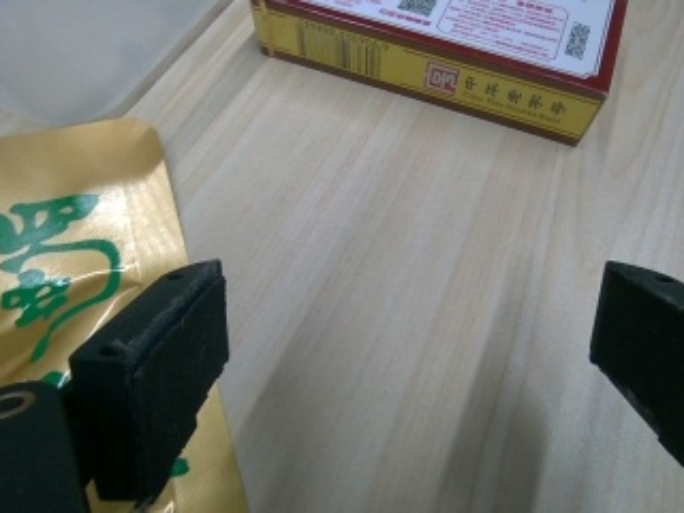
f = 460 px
1. Is the surface at (535,30) or is the surface at (236,360) the farther one from the camera?
surface at (535,30)
2. Which one is deeper in the image, the surface at (101,430) or the surface at (413,199)?
surface at (413,199)
3. depth from camera for the surface at (189,201)
Use centimeters. Round it. Number only.
15
4. How far back from the lens is the surface at (347,41), in centimeters? Round it. Number only.
16
